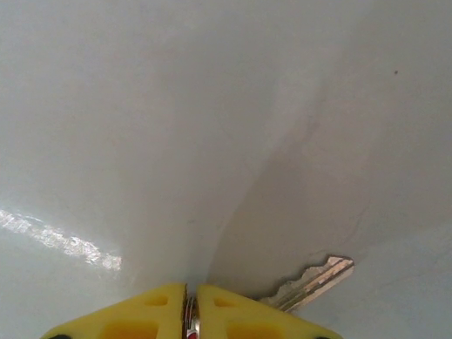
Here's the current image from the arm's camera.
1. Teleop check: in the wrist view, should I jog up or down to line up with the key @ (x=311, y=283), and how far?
0.4 centimetres up.
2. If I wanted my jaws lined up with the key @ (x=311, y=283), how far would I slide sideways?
3.3 centimetres to the right.
